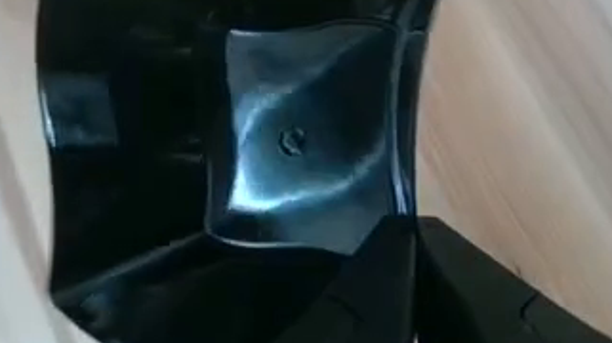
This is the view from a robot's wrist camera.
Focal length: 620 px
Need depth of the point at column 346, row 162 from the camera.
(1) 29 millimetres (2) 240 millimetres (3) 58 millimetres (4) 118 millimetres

(4)

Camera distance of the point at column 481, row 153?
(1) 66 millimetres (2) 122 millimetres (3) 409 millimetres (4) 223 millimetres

(4)

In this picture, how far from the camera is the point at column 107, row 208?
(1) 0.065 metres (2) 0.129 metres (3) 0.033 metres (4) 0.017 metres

(2)

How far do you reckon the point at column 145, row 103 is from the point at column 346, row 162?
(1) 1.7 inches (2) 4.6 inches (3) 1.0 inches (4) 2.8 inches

(1)

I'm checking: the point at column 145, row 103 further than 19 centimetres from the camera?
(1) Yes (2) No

(2)

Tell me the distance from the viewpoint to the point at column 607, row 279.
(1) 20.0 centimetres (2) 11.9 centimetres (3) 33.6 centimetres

(1)

